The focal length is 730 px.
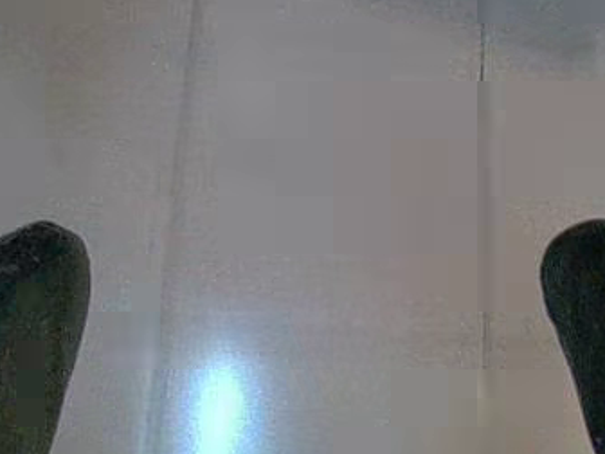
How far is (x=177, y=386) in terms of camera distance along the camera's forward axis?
661 mm

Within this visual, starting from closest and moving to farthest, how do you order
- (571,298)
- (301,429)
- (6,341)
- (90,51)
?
(6,341) < (571,298) < (301,429) < (90,51)

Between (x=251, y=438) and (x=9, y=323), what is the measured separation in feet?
1.969

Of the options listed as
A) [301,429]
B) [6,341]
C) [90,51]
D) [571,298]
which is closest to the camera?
[6,341]

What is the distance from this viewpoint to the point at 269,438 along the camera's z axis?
0.648 m

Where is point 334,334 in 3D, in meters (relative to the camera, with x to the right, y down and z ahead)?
(0.028, 0.099, 0.669)

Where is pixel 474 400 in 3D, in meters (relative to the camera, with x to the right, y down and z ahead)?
(0.152, 0.154, 0.648)

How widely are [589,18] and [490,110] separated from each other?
0.538 feet

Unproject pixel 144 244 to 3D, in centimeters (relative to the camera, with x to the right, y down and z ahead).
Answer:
(-15.5, 1.7, 70.1)

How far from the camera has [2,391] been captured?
69 mm

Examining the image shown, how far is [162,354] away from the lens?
26.35 inches

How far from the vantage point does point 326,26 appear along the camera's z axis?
2.583 ft

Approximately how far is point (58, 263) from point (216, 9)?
2.469ft

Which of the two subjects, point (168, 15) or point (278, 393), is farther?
point (168, 15)

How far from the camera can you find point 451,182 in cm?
72.0

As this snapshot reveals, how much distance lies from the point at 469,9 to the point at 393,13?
0.272 ft

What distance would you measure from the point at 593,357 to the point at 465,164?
65.1 centimetres

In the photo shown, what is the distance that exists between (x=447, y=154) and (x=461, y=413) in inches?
9.98

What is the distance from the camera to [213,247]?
2.285 ft

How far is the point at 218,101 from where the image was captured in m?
0.754

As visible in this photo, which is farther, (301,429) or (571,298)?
(301,429)

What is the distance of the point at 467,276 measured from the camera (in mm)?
683

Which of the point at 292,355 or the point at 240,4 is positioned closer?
the point at 292,355
